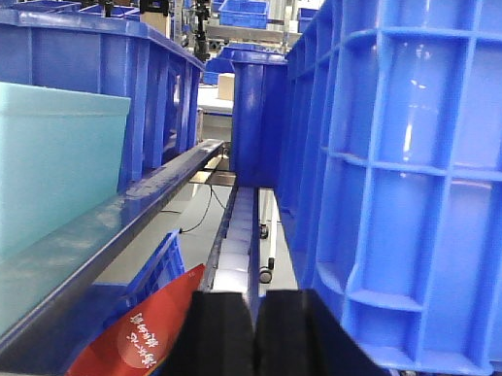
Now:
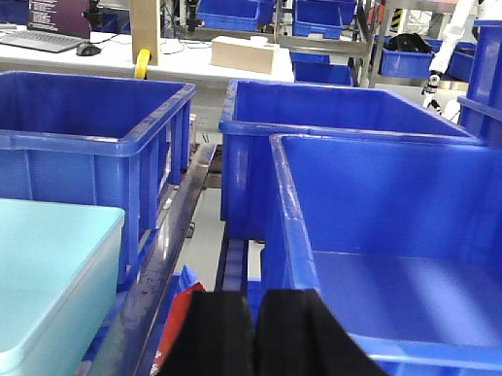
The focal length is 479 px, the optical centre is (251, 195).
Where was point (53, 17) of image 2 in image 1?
hidden
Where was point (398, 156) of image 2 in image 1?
hidden
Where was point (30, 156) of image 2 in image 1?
[34, 38]
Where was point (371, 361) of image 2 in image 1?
on the gripper
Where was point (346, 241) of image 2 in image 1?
hidden
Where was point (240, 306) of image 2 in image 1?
on the gripper
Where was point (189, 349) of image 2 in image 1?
on the gripper
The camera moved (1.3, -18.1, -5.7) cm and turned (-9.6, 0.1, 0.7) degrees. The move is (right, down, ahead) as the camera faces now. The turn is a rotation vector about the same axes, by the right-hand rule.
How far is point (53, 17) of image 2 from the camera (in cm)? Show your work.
In image 1: hidden, so can't triangulate
Depth by eye: about 168.3 cm
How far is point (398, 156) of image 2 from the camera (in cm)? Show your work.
In image 1: hidden, so can't triangulate
Depth by eye: about 60.4 cm
